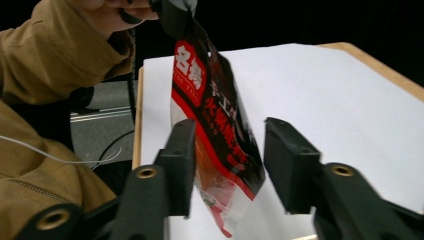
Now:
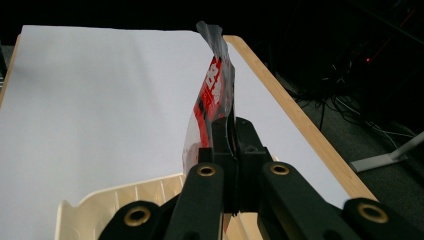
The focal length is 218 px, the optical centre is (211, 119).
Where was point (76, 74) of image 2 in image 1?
hidden
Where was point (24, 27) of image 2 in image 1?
[145, 61]
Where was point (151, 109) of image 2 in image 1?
hidden
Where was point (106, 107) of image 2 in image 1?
hidden
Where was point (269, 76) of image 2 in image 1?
[407, 83]
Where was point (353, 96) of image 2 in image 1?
out of view
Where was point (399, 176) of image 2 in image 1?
out of view
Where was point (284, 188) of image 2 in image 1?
on the gripper
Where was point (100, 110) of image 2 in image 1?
hidden
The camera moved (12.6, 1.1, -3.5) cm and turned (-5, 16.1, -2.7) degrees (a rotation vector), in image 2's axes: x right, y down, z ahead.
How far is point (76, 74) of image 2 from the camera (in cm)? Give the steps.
Match in image 1: hidden, so can't triangulate
Depth ≈ 41.8 cm
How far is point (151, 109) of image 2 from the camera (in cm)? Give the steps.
Match in image 1: hidden, so can't triangulate
Depth ≈ 40.3 cm
